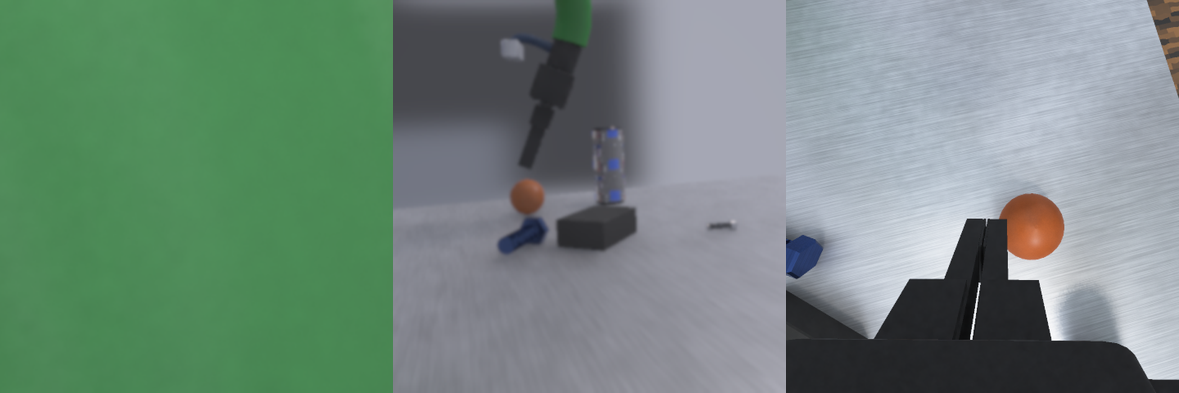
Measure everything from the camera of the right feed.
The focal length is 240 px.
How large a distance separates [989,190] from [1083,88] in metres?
0.15

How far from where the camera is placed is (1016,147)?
24.4 cm

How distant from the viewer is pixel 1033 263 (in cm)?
23.1

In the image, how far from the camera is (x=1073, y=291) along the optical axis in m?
0.23

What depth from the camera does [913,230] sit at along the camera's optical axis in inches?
9.46

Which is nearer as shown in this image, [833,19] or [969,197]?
[969,197]

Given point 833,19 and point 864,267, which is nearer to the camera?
point 864,267

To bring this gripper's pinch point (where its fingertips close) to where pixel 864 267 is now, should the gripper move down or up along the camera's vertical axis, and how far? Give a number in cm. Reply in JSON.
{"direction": "down", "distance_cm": 4.2}

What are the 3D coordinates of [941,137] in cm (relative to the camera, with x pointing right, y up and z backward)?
(-4.0, 5.9, -24.9)

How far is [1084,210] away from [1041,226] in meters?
0.08

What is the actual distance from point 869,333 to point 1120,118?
0.32m

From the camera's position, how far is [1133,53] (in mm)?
248

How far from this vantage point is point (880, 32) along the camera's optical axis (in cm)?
26.3

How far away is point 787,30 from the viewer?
0.27 metres

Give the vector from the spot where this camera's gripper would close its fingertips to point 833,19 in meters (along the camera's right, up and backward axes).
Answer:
(-0.155, 0.207, -0.111)

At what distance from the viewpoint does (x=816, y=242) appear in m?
0.23

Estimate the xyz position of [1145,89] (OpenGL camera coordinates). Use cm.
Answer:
(17.4, 11.5, -24.4)

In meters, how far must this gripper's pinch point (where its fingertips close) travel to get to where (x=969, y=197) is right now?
0.09

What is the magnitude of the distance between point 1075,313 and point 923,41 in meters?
0.31

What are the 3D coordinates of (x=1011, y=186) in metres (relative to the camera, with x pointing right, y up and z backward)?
(0.030, 0.010, -0.240)

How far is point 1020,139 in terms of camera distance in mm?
245

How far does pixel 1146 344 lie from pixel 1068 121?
0.23m

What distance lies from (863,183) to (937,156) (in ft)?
0.25
